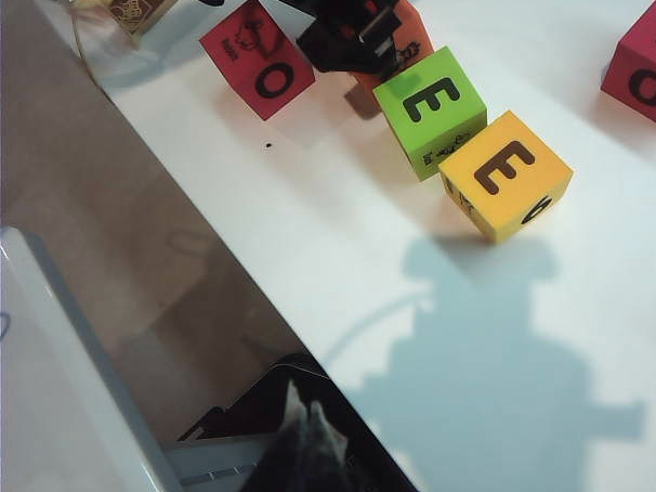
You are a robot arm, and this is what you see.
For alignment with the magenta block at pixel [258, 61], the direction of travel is left.
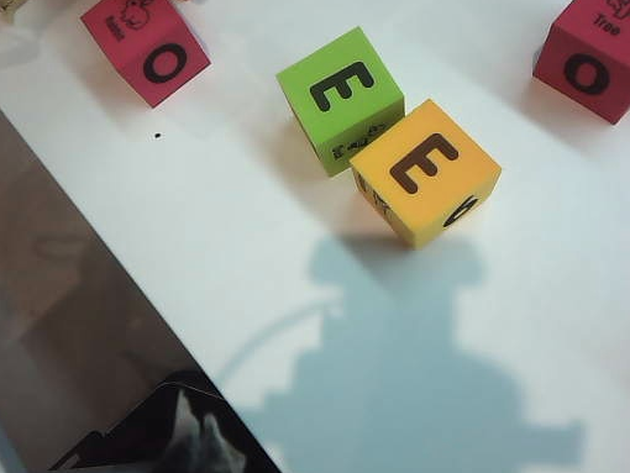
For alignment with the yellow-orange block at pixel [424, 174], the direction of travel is right.
